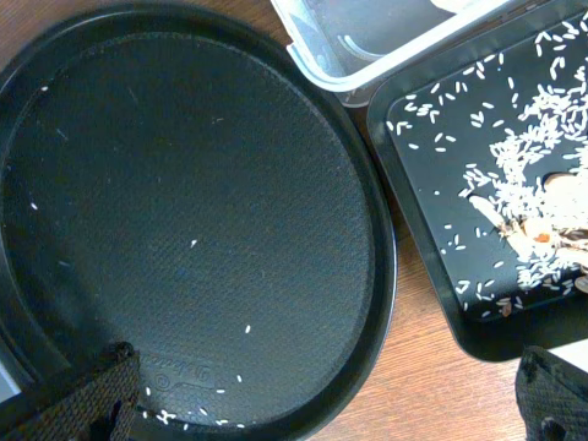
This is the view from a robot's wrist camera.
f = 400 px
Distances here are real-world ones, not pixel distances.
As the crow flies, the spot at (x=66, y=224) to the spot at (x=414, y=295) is 29.8 centimetres.
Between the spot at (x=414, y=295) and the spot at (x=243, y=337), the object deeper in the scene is the spot at (x=243, y=337).
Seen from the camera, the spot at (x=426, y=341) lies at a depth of 28.8 centimetres.
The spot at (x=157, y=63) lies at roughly 30.4 centimetres from the camera.
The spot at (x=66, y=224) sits 35.8 centimetres from the camera.
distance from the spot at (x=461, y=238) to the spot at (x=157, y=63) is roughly 25.6 centimetres
